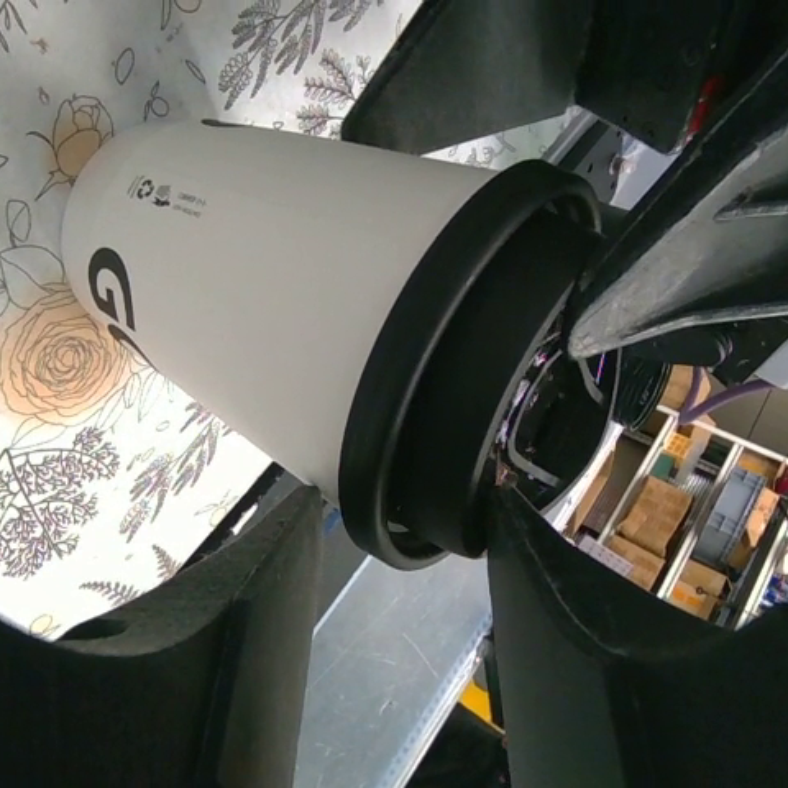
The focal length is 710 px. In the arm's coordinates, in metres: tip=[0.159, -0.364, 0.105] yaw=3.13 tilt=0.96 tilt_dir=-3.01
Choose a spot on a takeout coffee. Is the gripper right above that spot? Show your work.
Takeout coffee: at (256, 312)
Going straight down, the gripper lands at: (98, 318)
Offset right in the image ~ -0.007 m (measured parallel to the ground, though from here the point appears right of the landing spot)
Offset up in the image ~ 0.038 m
Image right, in the arm's axes = (cos(yaw), sin(yaw)) = (cos(3.13), sin(3.13)) = (-1.000, 0.012)
Image up, in the arm's axes = (-sin(yaw), cos(yaw)) = (-0.012, -1.000)
Move = offset right * image right + offset up * image up = -0.007 * (-1.000, 0.012) + 0.038 * (-0.012, -1.000) = (0.007, -0.038) m
Target = tip + move = (0.159, -0.364) + (0.007, -0.038) = (0.166, -0.402) m
Distance to move = sqrt(0.007**2 + (-0.038)**2) = 0.039 m
Lined up (within 0.02 m)? 0.039 >= 0.02, so no
